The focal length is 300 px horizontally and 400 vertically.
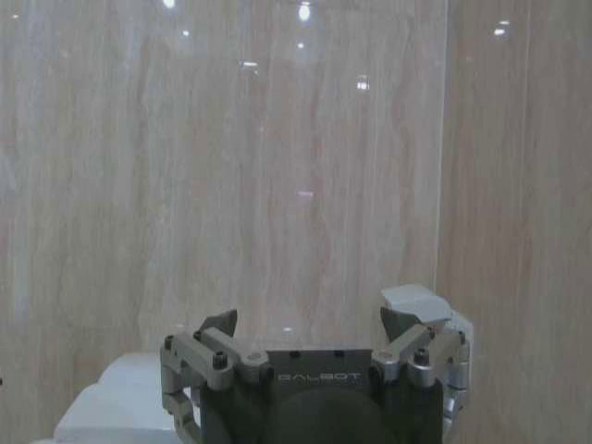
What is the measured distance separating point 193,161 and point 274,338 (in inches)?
14.16

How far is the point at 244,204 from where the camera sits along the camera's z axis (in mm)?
700

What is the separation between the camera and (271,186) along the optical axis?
69.5cm

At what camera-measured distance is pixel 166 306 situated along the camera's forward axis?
2.249 ft

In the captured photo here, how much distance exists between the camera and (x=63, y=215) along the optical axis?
69.7 cm

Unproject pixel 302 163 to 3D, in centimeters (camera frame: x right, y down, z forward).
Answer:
(0.8, -10.7, 69.0)

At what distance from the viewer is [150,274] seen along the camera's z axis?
0.685 meters

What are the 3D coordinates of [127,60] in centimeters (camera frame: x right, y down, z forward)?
(-39.2, -28.3, 68.2)

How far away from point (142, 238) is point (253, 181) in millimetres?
272

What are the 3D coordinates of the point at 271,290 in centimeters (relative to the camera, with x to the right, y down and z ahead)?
(-6.2, 11.3, 69.2)

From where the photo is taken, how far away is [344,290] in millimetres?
703

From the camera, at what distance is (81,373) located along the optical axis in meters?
0.689

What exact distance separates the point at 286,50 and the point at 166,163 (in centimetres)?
34.0

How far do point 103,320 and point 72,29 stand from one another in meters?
0.503

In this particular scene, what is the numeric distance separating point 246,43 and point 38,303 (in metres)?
0.660

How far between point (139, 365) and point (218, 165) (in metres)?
0.351

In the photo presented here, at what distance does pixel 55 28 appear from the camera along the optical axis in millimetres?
678

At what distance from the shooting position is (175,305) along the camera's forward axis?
2.250 ft
